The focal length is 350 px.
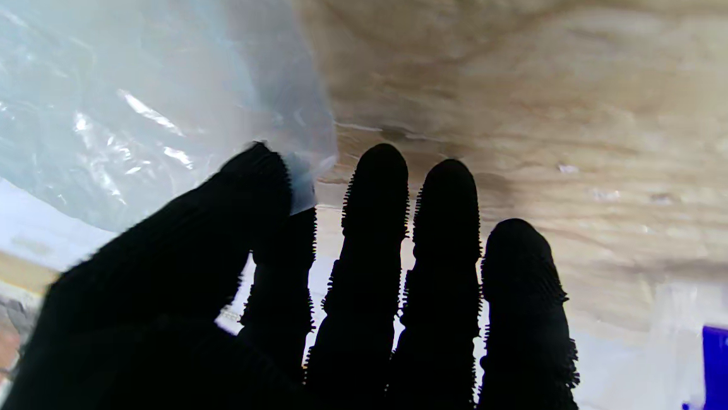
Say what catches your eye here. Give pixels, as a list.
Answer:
- film (107,84)

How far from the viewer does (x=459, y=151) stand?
0.100 meters

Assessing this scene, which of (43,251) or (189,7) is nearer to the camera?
(189,7)

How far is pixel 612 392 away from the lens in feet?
1.032

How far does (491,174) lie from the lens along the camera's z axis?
10.7 cm

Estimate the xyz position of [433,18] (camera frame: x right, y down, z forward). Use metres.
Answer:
(0.012, -0.033, 0.062)

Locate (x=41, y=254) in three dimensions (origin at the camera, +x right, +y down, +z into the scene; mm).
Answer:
(-486, 74, 487)

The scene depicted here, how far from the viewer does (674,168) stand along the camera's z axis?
8.1cm

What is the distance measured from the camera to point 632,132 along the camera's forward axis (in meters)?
0.074

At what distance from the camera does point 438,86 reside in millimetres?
78

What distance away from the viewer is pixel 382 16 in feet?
0.212

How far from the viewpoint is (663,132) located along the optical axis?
7.2cm

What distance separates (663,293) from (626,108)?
0.384 ft

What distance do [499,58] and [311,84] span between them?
0.151 ft

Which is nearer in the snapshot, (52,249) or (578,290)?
(578,290)

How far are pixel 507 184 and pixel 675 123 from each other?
4.5 cm

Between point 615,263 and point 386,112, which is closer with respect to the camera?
point 386,112
